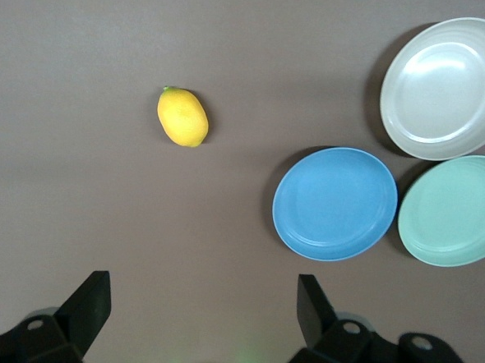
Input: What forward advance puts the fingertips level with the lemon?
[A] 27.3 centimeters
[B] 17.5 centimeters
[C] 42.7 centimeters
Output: A
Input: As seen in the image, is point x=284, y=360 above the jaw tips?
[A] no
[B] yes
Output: A
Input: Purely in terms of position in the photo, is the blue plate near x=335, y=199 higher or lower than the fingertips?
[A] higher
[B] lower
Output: A
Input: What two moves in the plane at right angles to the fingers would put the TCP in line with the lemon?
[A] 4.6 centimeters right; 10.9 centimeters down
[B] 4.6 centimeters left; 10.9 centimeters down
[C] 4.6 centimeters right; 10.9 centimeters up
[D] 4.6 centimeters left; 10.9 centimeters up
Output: D
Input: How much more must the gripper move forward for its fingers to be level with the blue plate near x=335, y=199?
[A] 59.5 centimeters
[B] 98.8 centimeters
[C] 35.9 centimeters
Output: C
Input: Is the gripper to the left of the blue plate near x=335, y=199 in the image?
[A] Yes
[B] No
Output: A
